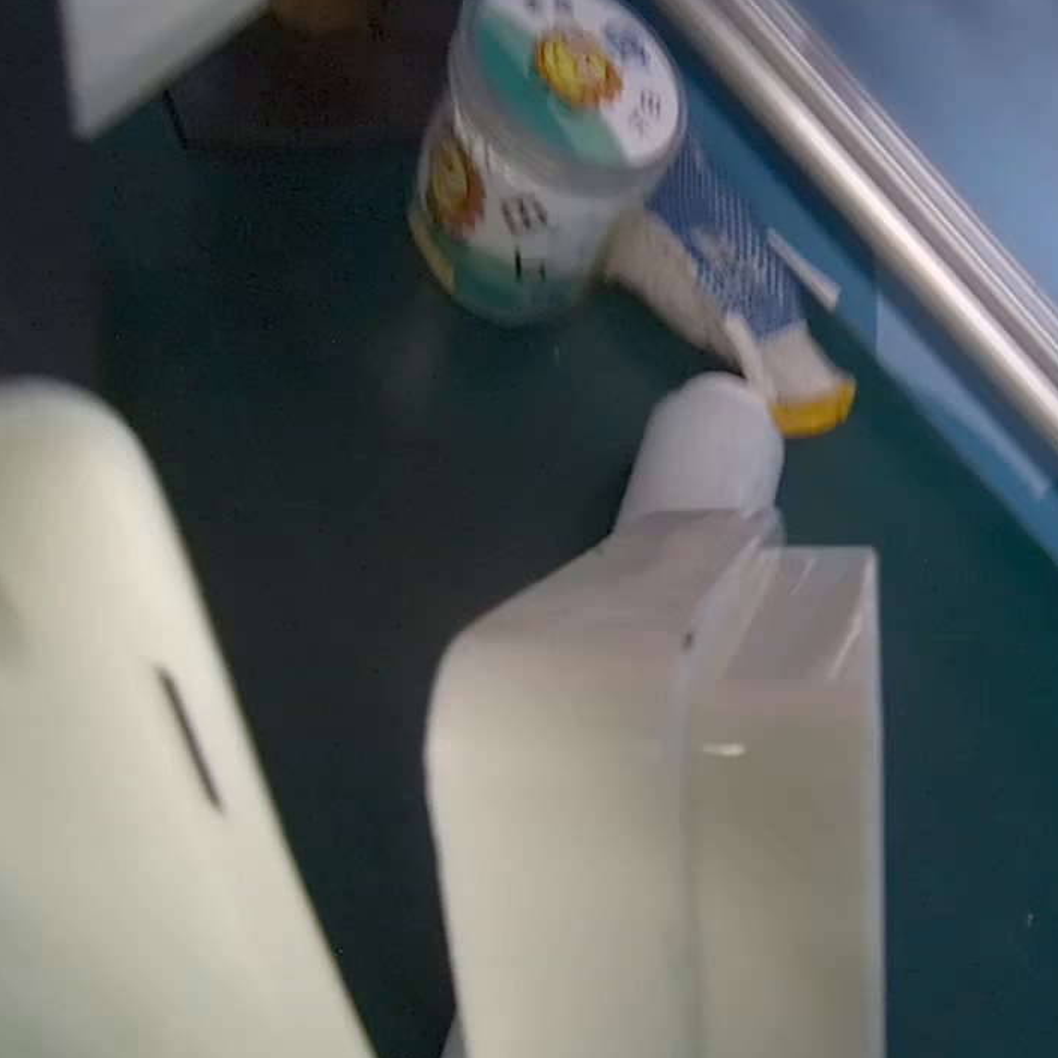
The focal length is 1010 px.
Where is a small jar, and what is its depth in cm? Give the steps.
Pixel: (562, 119)
Endpoints: (433, 120), (655, 182)
Apparent span = √((655 - 433)² + (182 - 120)²) = 230 px
Physical span ≈ 8.0 cm
Distance from the camera = focal length × physical span / apparent span = 1010 × 8.0 / 230 = 35.1 cm
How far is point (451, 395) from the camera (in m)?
0.396
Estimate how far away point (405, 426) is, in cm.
38.0
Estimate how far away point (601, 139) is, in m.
0.347
